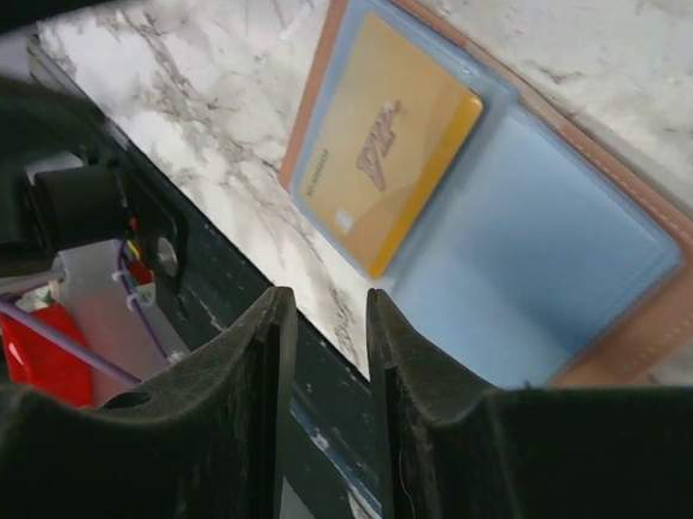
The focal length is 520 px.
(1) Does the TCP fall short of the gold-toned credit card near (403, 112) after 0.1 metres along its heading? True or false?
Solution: False.
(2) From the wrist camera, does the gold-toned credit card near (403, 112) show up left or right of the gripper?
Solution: Right.
